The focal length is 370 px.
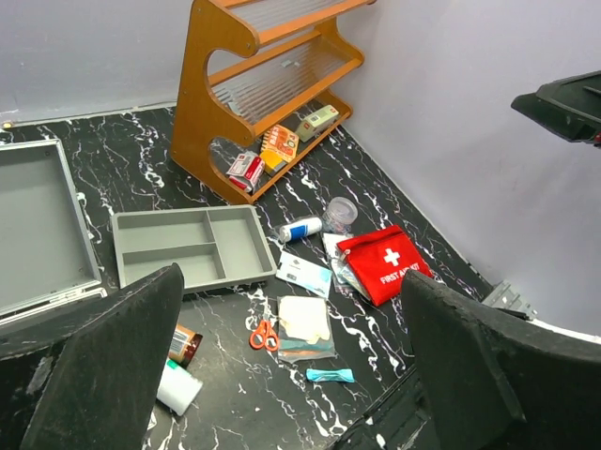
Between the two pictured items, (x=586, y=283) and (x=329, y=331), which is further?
(x=586, y=283)

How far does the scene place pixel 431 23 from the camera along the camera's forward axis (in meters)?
0.776

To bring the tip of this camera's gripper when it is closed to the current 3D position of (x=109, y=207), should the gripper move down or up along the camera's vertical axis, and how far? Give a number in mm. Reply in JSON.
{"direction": "up", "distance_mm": 51}

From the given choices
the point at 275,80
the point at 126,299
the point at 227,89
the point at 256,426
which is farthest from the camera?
the point at 275,80

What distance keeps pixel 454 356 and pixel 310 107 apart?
3.128 feet

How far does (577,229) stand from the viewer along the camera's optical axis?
709 mm

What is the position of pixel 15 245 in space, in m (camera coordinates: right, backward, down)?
(-0.286, -0.374, 0.018)

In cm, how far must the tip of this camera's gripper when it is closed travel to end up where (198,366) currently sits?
41.6

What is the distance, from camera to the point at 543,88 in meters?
0.335

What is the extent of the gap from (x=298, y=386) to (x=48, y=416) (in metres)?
0.512

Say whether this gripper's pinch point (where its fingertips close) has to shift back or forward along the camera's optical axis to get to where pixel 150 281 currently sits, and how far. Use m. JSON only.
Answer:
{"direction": "back", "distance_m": 0.028}

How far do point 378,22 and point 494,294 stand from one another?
0.679m

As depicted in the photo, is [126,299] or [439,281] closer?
[126,299]

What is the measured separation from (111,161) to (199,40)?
0.902ft

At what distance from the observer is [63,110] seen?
673 millimetres

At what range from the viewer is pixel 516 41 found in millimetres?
682

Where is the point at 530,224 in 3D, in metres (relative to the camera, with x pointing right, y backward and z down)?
(0.498, -0.768, -0.006)

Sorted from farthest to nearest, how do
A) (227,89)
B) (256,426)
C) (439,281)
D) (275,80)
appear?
(439,281) → (275,80) → (227,89) → (256,426)

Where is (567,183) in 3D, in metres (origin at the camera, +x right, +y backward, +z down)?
(0.523, -0.696, -0.085)

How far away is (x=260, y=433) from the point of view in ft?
1.588

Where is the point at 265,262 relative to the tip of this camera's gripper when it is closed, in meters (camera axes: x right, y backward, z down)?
(-0.046, -0.474, 0.041)

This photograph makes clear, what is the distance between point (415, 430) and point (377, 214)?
0.436 m

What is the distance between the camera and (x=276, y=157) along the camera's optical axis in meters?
0.780

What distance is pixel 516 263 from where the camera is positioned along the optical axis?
0.817 metres

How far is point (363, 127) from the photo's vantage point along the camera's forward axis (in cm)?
98.4

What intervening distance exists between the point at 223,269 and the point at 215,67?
48.7cm

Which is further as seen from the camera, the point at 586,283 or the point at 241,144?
the point at 586,283
